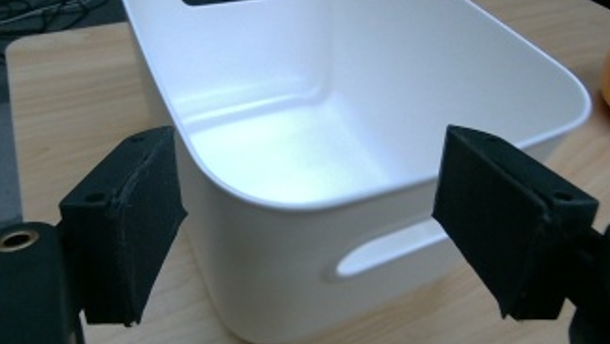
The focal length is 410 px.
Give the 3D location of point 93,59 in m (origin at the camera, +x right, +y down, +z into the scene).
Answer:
(-0.214, -0.114, 0.401)

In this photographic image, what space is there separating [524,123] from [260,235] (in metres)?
0.176

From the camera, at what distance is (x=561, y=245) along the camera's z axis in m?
0.076

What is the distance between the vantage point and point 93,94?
365 millimetres

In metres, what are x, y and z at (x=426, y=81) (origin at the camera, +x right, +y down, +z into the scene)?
(0.086, -0.064, 0.293)

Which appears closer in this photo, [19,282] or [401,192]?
[19,282]

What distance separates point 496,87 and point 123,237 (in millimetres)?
236

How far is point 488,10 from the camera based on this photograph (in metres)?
0.620

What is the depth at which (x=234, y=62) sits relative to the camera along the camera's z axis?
1.200ft

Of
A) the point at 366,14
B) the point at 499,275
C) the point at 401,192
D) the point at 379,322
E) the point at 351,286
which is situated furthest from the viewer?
the point at 366,14

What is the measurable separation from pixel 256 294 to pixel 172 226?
0.300ft

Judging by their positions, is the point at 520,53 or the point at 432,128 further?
the point at 432,128

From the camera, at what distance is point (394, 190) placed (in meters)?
0.139

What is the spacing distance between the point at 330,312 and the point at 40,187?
0.750ft

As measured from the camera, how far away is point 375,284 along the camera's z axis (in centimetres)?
22.4

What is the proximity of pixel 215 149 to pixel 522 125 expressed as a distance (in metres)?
0.222

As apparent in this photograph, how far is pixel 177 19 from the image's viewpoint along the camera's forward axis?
32.7 centimetres

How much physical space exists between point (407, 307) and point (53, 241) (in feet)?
0.786

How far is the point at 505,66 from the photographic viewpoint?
0.240 meters

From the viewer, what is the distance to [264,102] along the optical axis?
381 millimetres

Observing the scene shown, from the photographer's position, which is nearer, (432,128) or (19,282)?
(19,282)

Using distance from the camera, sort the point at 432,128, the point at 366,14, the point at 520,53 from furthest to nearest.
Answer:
the point at 366,14 > the point at 432,128 > the point at 520,53

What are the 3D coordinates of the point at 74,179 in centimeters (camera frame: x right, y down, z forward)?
(-17.4, 0.6, 29.9)
